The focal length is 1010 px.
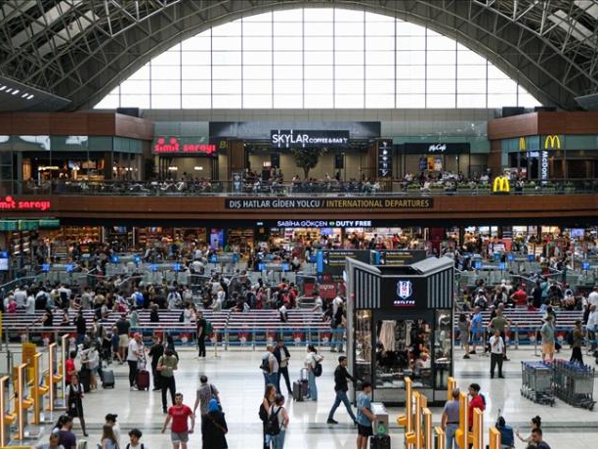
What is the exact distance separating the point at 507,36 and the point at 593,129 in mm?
9285

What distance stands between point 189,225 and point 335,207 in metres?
7.36

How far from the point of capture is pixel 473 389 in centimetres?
1627

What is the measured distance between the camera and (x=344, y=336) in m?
27.1

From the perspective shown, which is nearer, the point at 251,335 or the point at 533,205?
the point at 251,335

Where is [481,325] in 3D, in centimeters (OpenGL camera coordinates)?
(480, -265, -2648)

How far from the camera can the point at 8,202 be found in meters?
48.5

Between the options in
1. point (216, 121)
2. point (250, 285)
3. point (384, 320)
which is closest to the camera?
point (384, 320)

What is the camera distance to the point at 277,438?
53.3 feet

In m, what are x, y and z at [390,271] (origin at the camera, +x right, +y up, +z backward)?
(1.94, -0.99, -21.34)

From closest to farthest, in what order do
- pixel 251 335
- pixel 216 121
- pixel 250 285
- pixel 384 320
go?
1. pixel 384 320
2. pixel 251 335
3. pixel 250 285
4. pixel 216 121

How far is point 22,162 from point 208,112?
11995 mm

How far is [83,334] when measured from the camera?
25.2 m

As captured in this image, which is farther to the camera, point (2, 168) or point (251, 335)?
point (2, 168)

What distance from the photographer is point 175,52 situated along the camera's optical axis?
2315 inches

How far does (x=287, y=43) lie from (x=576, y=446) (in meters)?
44.4

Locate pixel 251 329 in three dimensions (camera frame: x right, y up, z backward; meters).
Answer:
(-1.27, -2.80, -27.02)

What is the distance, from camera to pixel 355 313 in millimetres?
20051

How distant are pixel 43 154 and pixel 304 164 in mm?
13933

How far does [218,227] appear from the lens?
163 ft

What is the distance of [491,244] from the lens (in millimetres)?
47710

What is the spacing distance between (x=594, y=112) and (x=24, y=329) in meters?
35.0
